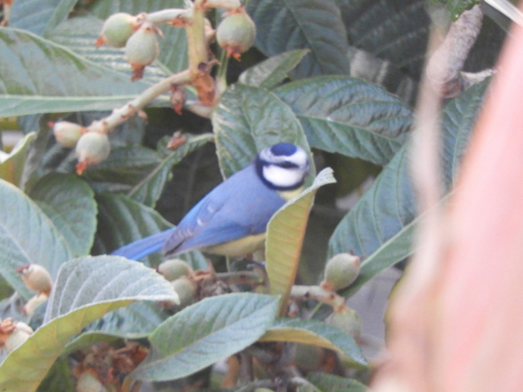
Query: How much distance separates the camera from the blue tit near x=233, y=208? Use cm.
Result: 55.9 centimeters
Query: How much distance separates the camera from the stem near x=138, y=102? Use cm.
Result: 46.8 centimeters
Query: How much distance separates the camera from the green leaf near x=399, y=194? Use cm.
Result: 45.7 centimeters
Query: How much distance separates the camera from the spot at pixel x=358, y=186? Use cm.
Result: 56.3 centimeters
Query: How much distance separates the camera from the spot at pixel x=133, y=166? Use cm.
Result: 52.1 centimeters
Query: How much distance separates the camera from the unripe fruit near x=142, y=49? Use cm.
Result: 44.4 centimeters
